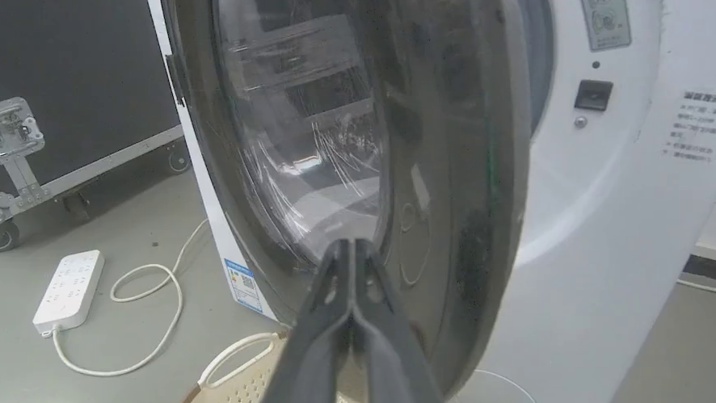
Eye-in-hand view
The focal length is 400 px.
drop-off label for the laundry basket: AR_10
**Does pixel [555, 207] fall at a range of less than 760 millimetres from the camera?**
Yep

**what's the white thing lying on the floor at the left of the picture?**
It's a power strip with its cord attached.

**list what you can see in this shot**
A front-load washing machine with its door open, a power strip with a cord, a beige basket, a black case on wheels and the gripper.

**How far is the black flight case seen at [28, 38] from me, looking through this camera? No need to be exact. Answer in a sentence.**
Measured from the camera, the black flight case seen at [28, 38] is 855 millimetres away.

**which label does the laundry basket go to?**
It goes to AR_10

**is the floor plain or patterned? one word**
Plain

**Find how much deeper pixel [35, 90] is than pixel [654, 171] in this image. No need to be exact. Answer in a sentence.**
How much farther pixel [35, 90] is than pixel [654, 171] from the camera: 592 millimetres.

